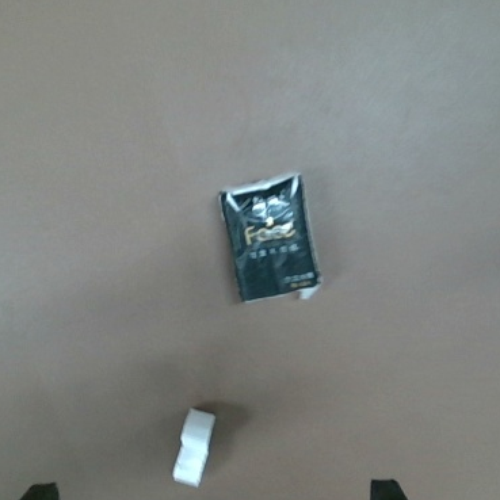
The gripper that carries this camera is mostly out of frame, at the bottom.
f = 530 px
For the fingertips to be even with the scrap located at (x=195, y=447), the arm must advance 18 centimeters.
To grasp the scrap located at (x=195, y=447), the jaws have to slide left.
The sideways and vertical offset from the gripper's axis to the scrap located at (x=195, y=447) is 2 centimeters left and 6 centimeters down.
